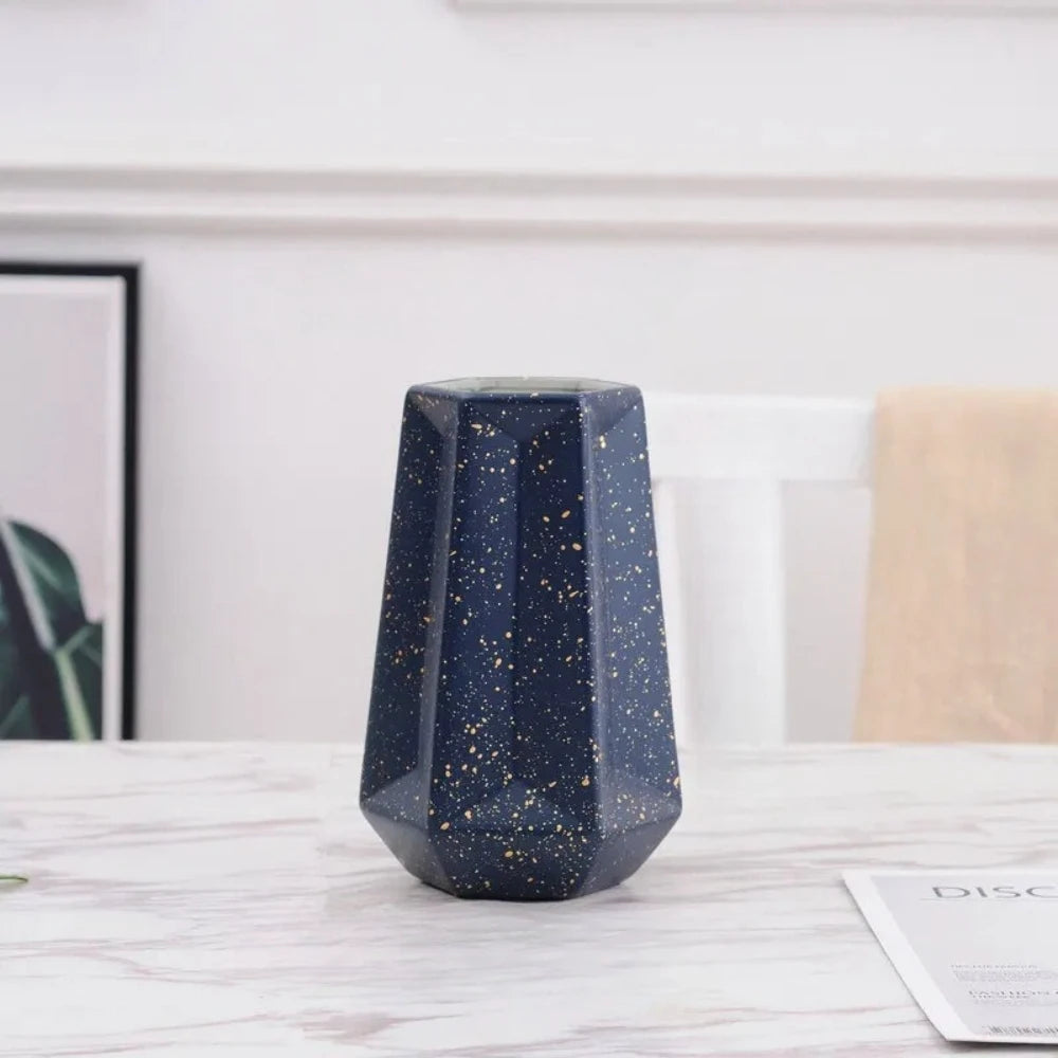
(1) Give me the difference in range between the surface at (293,759) and the vase rim at (523,385), the first being farther. (Unit: m) Leave out the unit.
Solution: 0.205
(2) From the surface at (387,770), how far is the vase rim at (523,385)? (Unit: m) Leave out the unit.
Solution: 0.161
(3) Camera distance of the geometric faceted vase at (522,645)? (Unit: m) Leave out the unit.
Solution: 0.935
